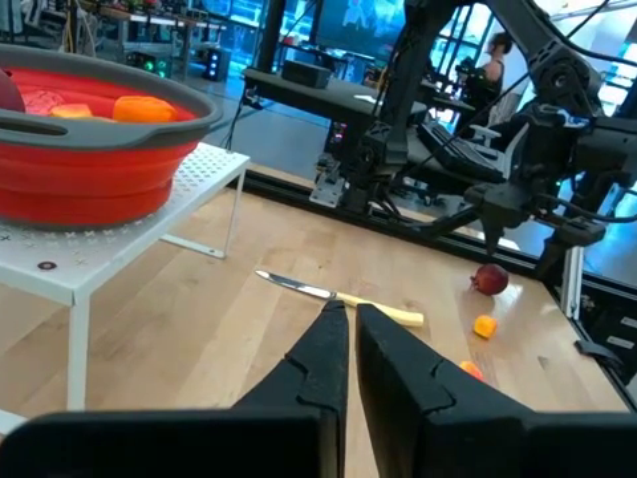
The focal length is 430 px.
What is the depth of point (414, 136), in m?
1.347
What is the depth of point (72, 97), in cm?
35.1
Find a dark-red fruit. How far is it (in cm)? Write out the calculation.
Pixel: (489, 280)
Edge pixels: (471, 280), (507, 280)
Size in pixels = 507 − 471 = 36 px
Physical size ≈ 5.1 cm
Distance from the camera = focal length × physical size ÷ size in pixels = 430 × 5.1 ÷ 36 = 60.9 cm
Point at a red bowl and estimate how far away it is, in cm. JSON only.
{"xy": [53, 171], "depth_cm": 22.3}
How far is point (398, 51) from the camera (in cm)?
67.6
